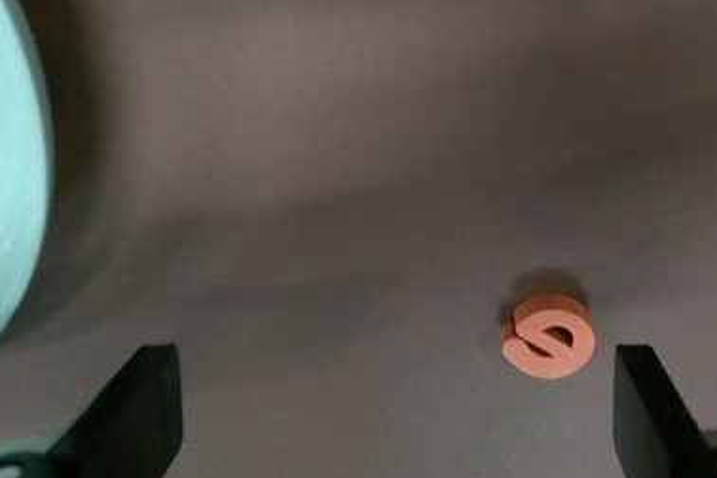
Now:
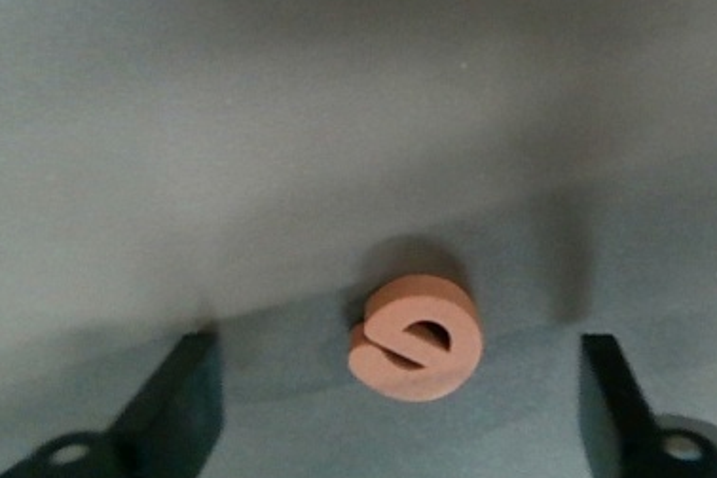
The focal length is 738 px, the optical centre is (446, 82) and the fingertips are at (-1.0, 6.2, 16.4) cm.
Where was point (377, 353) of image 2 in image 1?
[522, 344]
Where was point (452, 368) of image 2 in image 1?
[572, 358]
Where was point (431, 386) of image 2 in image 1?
[556, 368]
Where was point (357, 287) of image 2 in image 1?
[510, 298]
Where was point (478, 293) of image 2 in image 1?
[593, 308]
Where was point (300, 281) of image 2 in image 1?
[470, 291]
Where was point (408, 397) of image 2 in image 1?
[540, 375]
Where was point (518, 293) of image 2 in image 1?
[620, 310]
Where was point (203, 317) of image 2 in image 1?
[403, 308]
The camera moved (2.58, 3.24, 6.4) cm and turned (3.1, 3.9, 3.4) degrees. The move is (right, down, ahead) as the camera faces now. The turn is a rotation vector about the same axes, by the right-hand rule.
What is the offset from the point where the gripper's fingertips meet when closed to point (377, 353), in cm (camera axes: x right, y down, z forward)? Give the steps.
Match in image 1: (522, 344)
Lens distortion: small
Corrected for the turn = (522, 344) rotated by (-3.1, -3.9, -3.4) degrees = (489, 385)
Disparity in x = 489 - 377 = 112 px
Pixels from centre = 489 - 446 = 43 px
Depth = (focal length * move right - pixels from centre * move ahead) / disparity = (738 * 2.58 - 43 * 6.4) / 112 = (1904.04 - 275.2) / 112 = 1628.84 / 112 = 14.5 cm
Right of the camera = (x - centre x) * depth / focal length = (377 - 446) * 14.5 / 738 = -1.4 cm
Down from the camera = (y - centre y) * depth / focal length = (353 - 82) * 14.5 / 738 = 5.3 cm
Offset = (right, down, depth) - fingertips = (-1.4, 5.3, 14.5) - (-1.0, 6.2, 16.4) = (-0.4, -0.9, -1.9) cm
Between the fingers? maybe
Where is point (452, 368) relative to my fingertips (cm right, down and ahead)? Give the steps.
Match in image 1: (572, 358)
Lens distortion: small
Corrected for the turn = (572, 358) rotated by (-3.1, -3.9, -3.4) degrees = (540, 395)
Disparity in x = 540 - 452 = 88 px
Pixels from centre = 540 - 446 = 94 px
Depth = (focal length * move right - pixels from centre * move ahead) / disparity = (738 * 2.58 - 94 * 6.4) / 88 = (1904.04 - 601.6) / 88 = 1302.44 / 88 = 14.8 cm
Right of the camera = (x - centre x) * depth / focal length = (452 - 446) * 14.8 / 738 = 0.1 cm
Down from the camera = (y - centre y) * depth / focal length = (368 - 82) * 14.8 / 738 = 5.7 cm
Offset = (right, down, depth) - fingertips = (0.1, 5.7, 14.8) - (-1.0, 6.2, 16.4) = (1.1, -0.5, -1.6) cm
Between the fingers? yes
